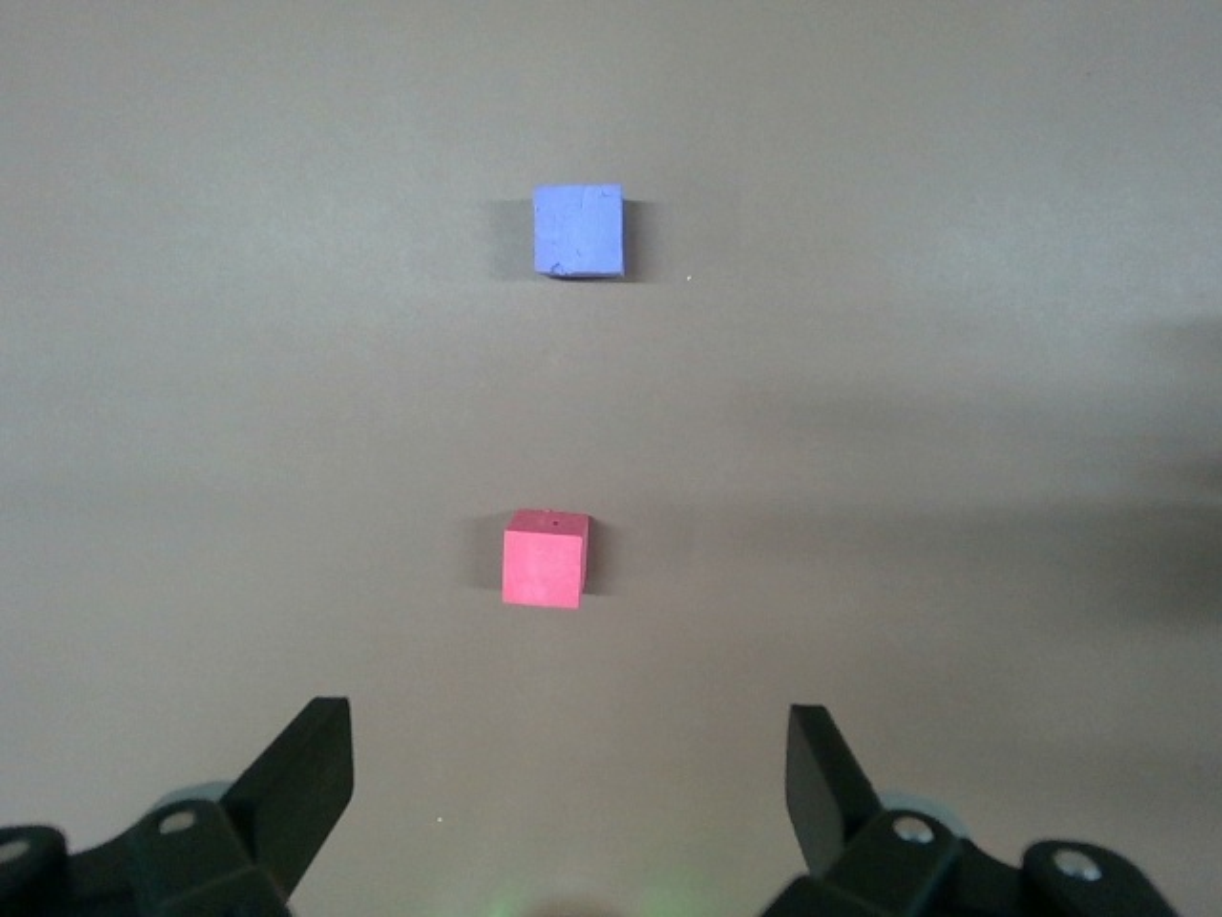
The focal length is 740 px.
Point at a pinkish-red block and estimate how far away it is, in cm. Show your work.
Pixel: (545, 543)
Edge pixels: (540, 604), (548, 511)
Span in the image = √((548 − 540)² + (604 − 511)²) = 93 px
Actual span ≈ 7.5 cm
Depth = focal length × actual span / span in the image = 740 × 7.5 / 93 = 59.7 cm
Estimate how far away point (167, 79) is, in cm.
55.6
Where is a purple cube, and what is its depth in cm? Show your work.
Pixel: (579, 218)
Edge pixels: (578, 186), (578, 276)
Span in the image = 276 − 186 = 90 px
Actual span ≈ 6.0 cm
Depth = focal length × actual span / span in the image = 740 × 6.0 / 90 = 49.3 cm
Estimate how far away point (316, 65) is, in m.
0.550
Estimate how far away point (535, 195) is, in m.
0.509
